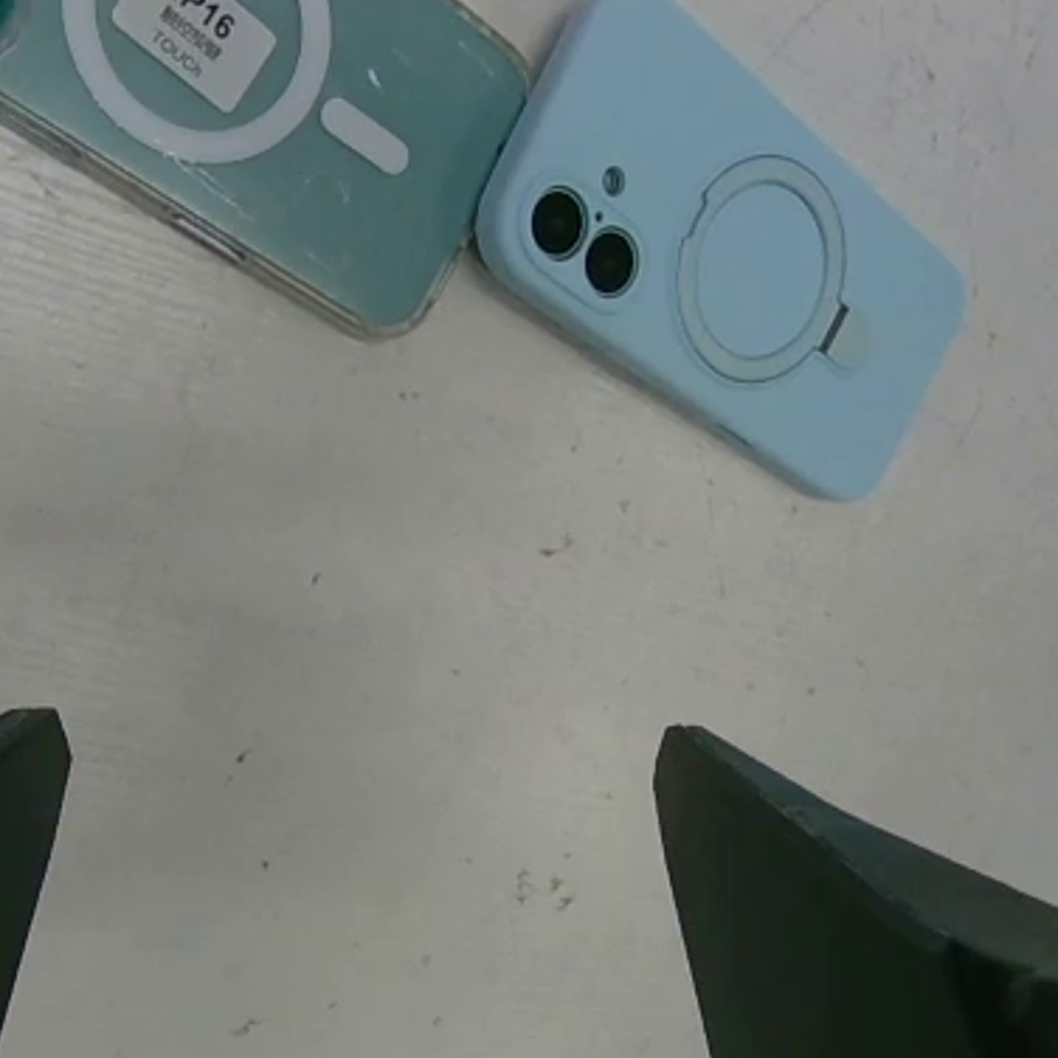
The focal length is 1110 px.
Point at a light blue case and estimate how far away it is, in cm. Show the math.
Pixel: (789, 310)
Edges: (629, 373), (814, 136)
Apparent span = √((814 - 629)² + (373 - 136)²) = 301 px
Physical span ≈ 7.8 cm
Depth = focal length · physical span / apparent span = 1110 · 7.8 / 301 = 28.8 cm
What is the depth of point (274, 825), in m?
0.29
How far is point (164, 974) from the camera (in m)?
0.29
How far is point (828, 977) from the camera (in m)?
0.09
